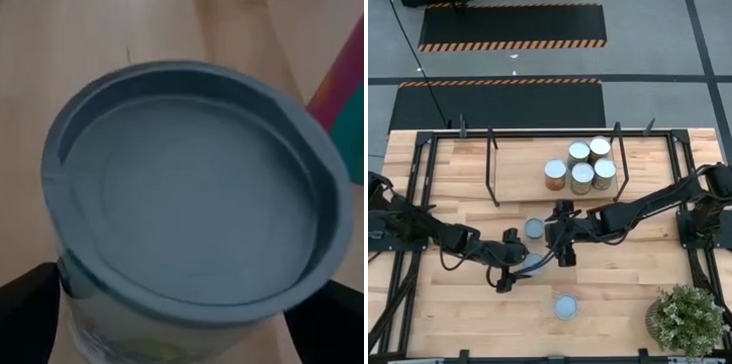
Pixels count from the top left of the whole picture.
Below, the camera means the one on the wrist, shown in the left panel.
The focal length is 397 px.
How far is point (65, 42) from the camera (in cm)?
22.4
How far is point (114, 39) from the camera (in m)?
0.230
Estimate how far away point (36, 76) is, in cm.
20.7
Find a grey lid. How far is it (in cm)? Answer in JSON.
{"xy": [197, 203], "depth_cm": 8.4}
